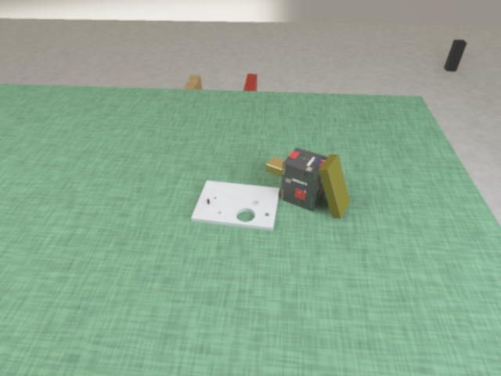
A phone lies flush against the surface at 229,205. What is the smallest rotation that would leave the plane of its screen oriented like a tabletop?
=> 0°
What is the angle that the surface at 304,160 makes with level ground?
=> 0°
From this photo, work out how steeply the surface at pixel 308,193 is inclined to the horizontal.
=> 90°
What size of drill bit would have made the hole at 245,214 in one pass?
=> 3.9 cm
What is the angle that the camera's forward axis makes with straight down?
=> 49°
